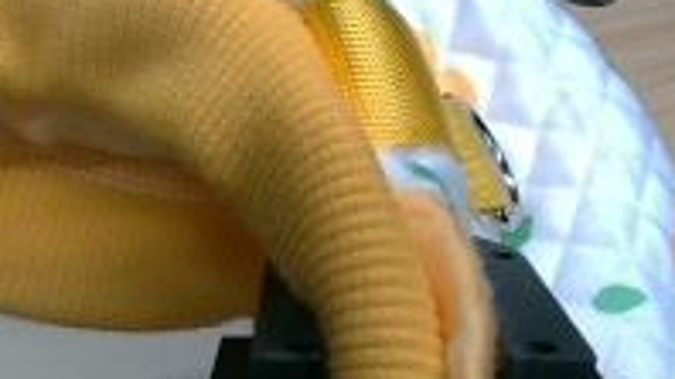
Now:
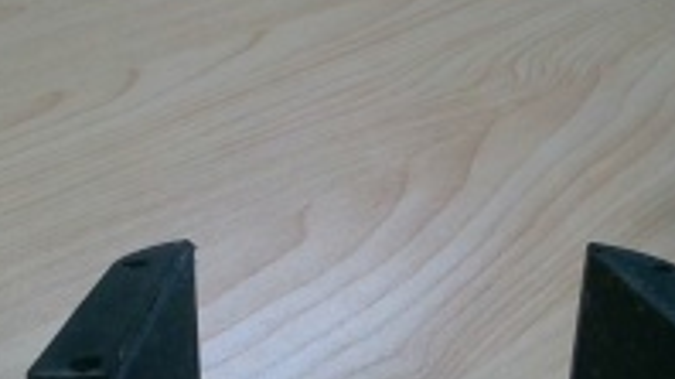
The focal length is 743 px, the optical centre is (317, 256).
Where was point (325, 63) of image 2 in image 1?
out of view
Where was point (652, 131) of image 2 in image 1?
out of view
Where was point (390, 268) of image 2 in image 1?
out of view
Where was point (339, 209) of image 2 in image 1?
out of view
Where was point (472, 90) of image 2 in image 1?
out of view
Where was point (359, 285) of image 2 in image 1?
out of view
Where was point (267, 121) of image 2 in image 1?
out of view
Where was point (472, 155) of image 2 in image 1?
out of view
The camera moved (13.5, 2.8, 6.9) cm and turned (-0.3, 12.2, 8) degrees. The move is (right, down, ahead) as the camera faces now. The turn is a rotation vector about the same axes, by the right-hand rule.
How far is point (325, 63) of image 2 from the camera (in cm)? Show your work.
Match in image 1: out of view, so can't triangulate
Depth by eye ~ 33.2 cm
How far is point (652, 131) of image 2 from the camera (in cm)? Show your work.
Match in image 1: out of view, so can't triangulate
Depth by eye ~ 34.8 cm
